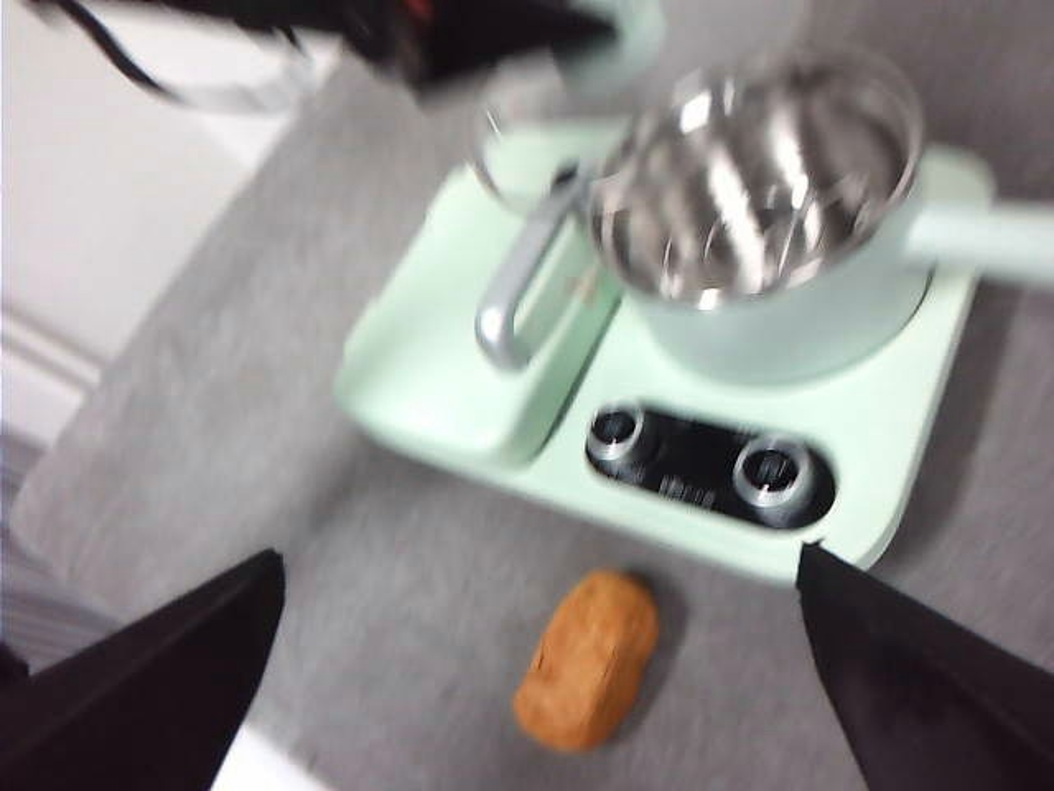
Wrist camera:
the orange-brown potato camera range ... 36.2 centimeters
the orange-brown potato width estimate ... 5.5 centimeters
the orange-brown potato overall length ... 9.1 centimeters
